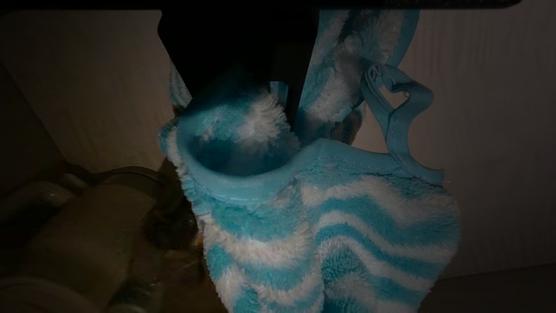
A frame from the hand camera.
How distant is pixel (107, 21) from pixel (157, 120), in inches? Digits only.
5.0
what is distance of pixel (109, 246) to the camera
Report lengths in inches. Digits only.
11.0
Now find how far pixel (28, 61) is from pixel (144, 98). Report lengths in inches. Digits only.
6.0
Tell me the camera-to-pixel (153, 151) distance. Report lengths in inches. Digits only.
15.2
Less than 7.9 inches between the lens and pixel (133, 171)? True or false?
false
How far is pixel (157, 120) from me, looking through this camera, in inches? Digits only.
14.5
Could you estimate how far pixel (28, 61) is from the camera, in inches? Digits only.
13.8
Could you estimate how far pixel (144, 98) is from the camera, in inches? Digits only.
14.1
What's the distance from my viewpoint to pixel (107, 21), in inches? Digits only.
12.8
